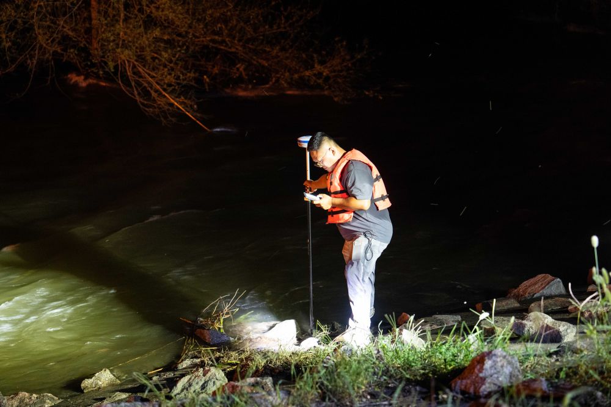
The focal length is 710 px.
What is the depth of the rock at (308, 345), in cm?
612.1
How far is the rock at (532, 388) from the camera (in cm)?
377.9
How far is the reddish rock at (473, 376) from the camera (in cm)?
402.3
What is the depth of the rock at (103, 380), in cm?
621.1
